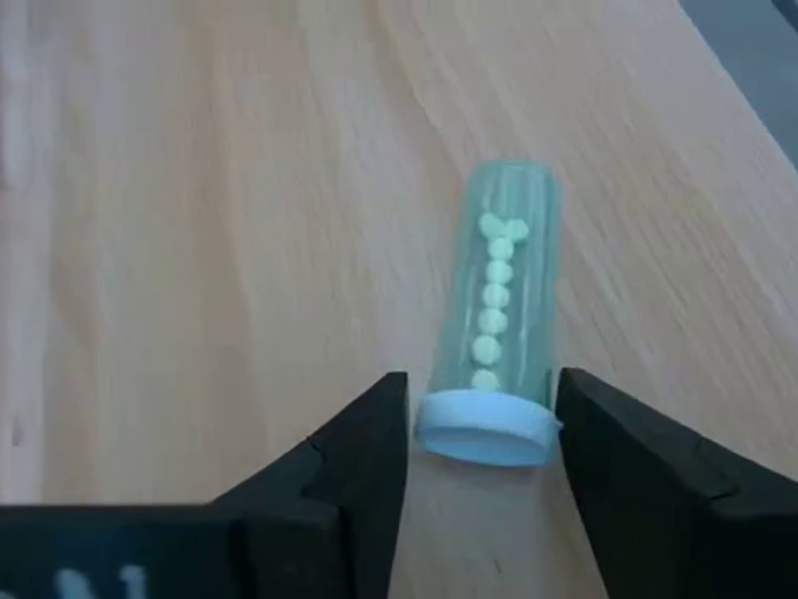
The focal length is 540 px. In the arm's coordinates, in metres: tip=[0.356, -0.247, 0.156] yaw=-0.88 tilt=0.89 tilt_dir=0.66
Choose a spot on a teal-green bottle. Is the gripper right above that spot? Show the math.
Teal-green bottle: pixel (499, 308)
Going straight down, the gripper lands at: (485, 391)
Offset right in the image ≈ 0.004 m
Offset up in the image ≈ 0.017 m
Image right, in the arm's axes = (cos(yaw), sin(yaw)) = (cos(-0.88), sin(-0.88)) = (0.637, -0.771)
Image up, in the arm's axes = (-sin(yaw), cos(yaw)) = (0.771, 0.637)
Move = offset right × image right + offset up × image up = 0.004 × (0.637, -0.771) + 0.017 × (0.771, 0.637) = (0.016, 0.008) m
New position = tip + move = (0.356, -0.247) + (0.016, 0.008) = (0.372, -0.239) m
Distance to move = √(0.016² + 0.008²) = 0.018 m
Lined up (within 0.02 m)? 0.018 < 0.02, so yes
